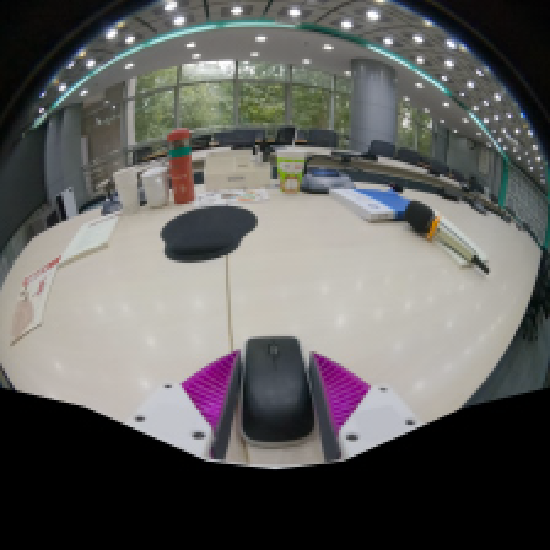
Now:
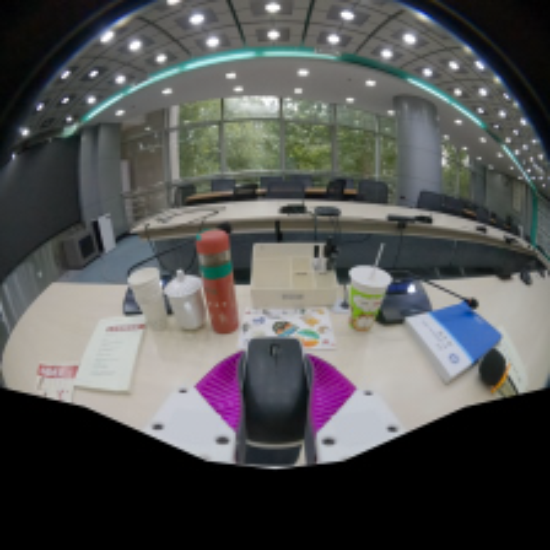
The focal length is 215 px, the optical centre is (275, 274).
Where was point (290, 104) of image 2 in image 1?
[247, 67]
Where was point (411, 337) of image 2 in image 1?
[334, 199]
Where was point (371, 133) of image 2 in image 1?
[327, 91]
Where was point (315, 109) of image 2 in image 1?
[272, 71]
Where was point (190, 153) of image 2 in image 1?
[144, 121]
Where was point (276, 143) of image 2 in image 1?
[230, 104]
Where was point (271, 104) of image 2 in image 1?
[227, 68]
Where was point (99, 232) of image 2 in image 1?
[62, 203]
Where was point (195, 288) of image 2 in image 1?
[163, 171]
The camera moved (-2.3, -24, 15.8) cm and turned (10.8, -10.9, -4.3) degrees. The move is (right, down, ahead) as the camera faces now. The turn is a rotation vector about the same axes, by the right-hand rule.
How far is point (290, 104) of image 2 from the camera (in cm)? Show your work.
Same point in image 1: (247, 67)
Lens distortion: too large to triangulate
Depth ≈ 392.4 cm
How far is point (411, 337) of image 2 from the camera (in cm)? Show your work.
Same point in image 1: (334, 199)
Lens distortion: too large to triangulate
Depth ≈ 41.6 cm
